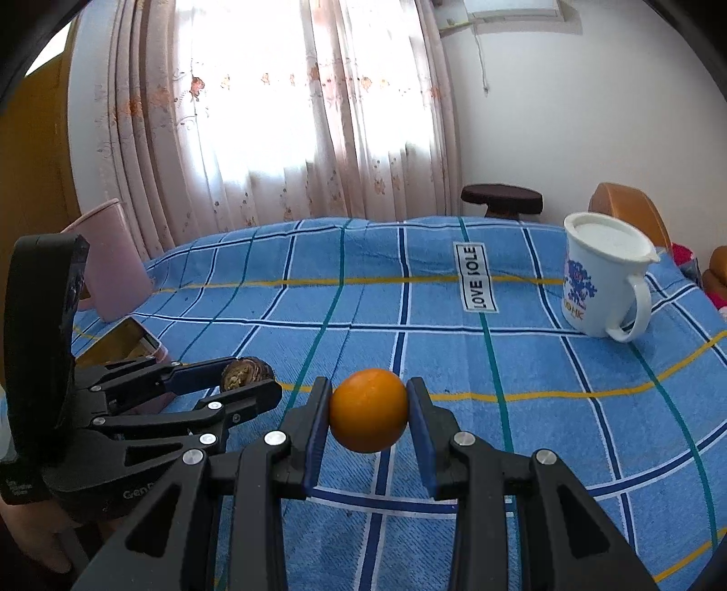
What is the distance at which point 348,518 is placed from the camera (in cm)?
12.0

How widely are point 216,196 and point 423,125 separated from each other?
1548 mm

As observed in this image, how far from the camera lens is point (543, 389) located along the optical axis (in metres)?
0.170

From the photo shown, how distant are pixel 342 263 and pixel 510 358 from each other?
0.731 ft

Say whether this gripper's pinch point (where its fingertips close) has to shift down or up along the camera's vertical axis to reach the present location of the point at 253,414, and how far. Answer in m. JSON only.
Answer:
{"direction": "down", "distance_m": 0.019}

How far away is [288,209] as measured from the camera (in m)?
1.232

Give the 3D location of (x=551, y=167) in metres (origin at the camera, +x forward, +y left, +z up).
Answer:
(1.609, -1.447, 1.139)

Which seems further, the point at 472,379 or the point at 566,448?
the point at 472,379

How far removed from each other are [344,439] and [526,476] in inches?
2.80

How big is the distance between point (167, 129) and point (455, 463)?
1.256 m

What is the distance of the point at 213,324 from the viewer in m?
0.305

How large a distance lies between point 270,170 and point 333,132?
39.0cm

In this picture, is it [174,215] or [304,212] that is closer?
[174,215]

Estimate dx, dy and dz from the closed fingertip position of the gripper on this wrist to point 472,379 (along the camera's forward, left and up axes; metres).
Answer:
(0.061, -0.077, -0.013)

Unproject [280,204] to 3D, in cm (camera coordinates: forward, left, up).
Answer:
(119.8, 40.5, 51.0)

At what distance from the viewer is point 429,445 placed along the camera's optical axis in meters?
0.076

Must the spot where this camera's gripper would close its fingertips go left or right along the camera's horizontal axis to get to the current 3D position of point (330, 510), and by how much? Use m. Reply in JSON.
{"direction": "left", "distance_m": 0.021}

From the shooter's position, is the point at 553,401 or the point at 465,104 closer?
the point at 553,401

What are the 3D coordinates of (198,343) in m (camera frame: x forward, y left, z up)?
(0.273, 0.190, -0.035)

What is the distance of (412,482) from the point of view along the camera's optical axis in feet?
0.435

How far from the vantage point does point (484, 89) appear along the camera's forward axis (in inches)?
62.80

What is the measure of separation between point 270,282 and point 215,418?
0.276 metres

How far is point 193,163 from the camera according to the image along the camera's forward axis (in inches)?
33.23

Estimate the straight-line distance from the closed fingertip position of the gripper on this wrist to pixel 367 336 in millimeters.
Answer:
123

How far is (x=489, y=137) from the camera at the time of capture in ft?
6.011

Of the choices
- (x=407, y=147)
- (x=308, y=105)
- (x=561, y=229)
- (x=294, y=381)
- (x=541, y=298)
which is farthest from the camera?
(x=407, y=147)

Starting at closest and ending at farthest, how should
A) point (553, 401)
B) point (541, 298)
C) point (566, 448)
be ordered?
point (566, 448)
point (553, 401)
point (541, 298)
